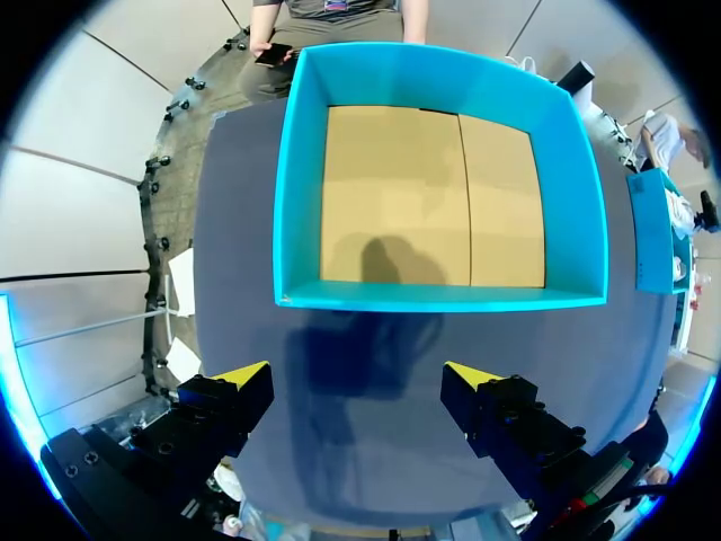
[request] What is the distance between the camera and the spot at pixel (384, 378)?
(A) 49.7cm (B) 33.0cm
[reply] (B) 33.0cm
[request] Estimate the distance from the camera to the spot at pixel (166, 227).
(A) 210.6cm (B) 117.4cm
[reply] (B) 117.4cm
[request] Depth estimate for the spot at pixel (395, 398), please.
(A) 46.3cm (B) 33.1cm
[reply] (B) 33.1cm
[request] Find the distance between the spot at pixel (399, 388) and the camera.
(A) 66.1cm (B) 33.0cm (C) 16.4cm (D) 8.2cm
[reply] (B) 33.0cm
[request] Guess how far the spot at pixel (294, 174) is from the lens.
(A) 9.7cm (B) 4.5cm (C) 2.1cm (D) 20.6cm
[reply] (D) 20.6cm
[request] Tell me which of the spot at pixel (513, 301) and the spot at pixel (497, 182) sits nearer to the lens.
(A) the spot at pixel (513, 301) (B) the spot at pixel (497, 182)
[reply] (A) the spot at pixel (513, 301)
